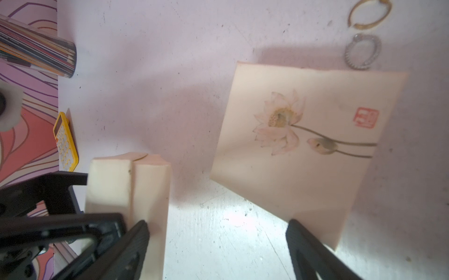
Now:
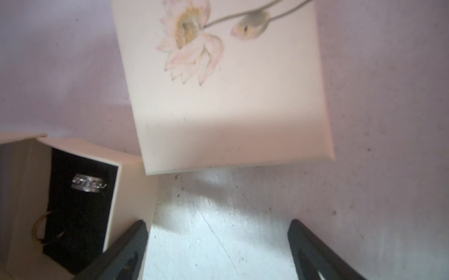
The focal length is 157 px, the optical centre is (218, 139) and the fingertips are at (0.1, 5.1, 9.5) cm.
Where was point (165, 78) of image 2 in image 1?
[250, 136]
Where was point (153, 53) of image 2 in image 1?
[250, 116]
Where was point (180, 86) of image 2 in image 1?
[258, 147]
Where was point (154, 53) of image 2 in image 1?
[250, 117]
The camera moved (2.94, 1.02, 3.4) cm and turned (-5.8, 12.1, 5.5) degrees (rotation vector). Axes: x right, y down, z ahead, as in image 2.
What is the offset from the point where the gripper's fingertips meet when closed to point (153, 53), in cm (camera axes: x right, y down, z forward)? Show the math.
In image 1: (250, 116)
Lens distortion: small
Corrected for the turn = (250, 116) rotated by (5.8, -12.1, -5.5) degrees = (214, 99)
Shift in x = 214 - 153 = 61 px
Pixels from centre = 214 - 218 = -4 px
Depth = (focal length * move right - pixels from centre * move ahead) / shift = (157 * 2.94 - (-4) * 3.4) / 61 = (461.58 - (-13.6)) / 61 = 475.18 / 61 = 7.8 cm
Right of the camera: about -3.2 cm
Down from the camera: about -4.0 cm
Offset = (right, down, depth) - fingertips = (-3.2, -4.0, 7.8) - (0.1, 5.1, 9.5) = (-3.3, -9.1, -1.7) cm
Would closing now pinch that exact spot? no
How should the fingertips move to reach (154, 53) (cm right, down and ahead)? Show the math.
In image 1: (250, 117)
Lens distortion: small
Corrected for the turn = (250, 117) rotated by (5.8, -12.1, -5.5) degrees = (214, 100)
Shift in x = 214 - 154 = 60 px
Pixels from centre = 214 - 218 = -4 px
Depth = (focal length * move right - pixels from centre * move ahead) / shift = (157 * 2.94 - (-4) * 3.4) / 60 = (461.58 - (-13.6)) / 60 = 475.18 / 60 = 7.9 cm
Right of the camera: about -3.2 cm
Down from the camera: about -4.0 cm
Offset = (right, down, depth) - fingertips = (-3.2, -4.0, 7.9) - (0.1, 5.1, 9.5) = (-3.3, -9.1, -1.6) cm
Would closing now pinch that exact spot? no
